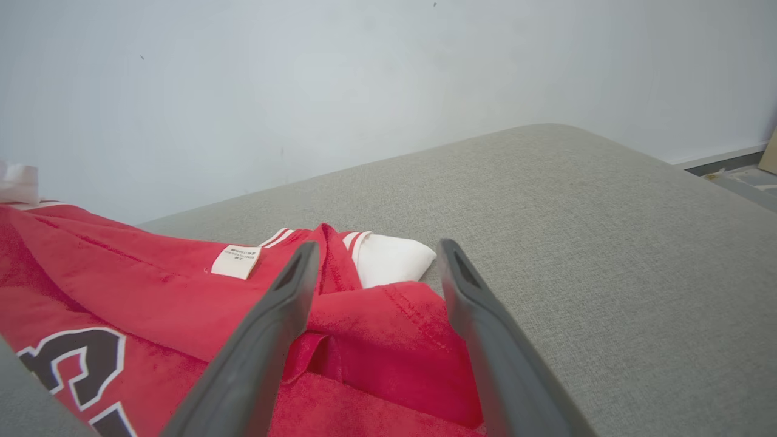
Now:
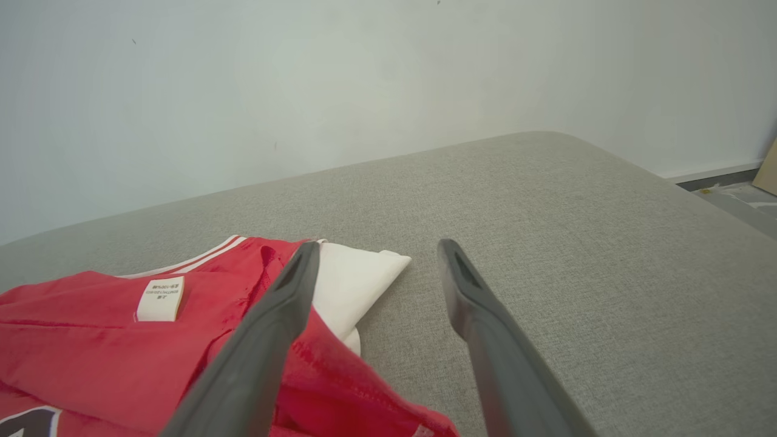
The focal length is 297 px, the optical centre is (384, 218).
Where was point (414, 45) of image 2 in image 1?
[413, 47]
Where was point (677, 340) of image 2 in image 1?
[685, 310]
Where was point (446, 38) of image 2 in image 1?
[444, 38]
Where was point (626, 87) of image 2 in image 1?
[625, 77]
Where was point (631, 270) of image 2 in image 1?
[637, 248]
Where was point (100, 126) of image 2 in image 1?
[113, 141]
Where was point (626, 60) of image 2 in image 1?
[623, 50]
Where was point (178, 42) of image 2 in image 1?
[186, 57]
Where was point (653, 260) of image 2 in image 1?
[658, 237]
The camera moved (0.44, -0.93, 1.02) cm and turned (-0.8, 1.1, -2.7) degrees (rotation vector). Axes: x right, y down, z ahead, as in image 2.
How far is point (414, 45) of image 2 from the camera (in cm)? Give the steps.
Same point in image 1: (413, 47)
Lens distortion: small
Without the rotation = (413, 47) rotated by (0.8, -1.1, 2.7) degrees = (416, 43)
Shift in x = 416 - 414 = 2 px, too small to triangulate
Depth by eye ~ 54.5 cm
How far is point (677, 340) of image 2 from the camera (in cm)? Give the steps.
Same point in image 1: (685, 310)
Lens distortion: too large to triangulate
Depth by eye ~ 16.1 cm
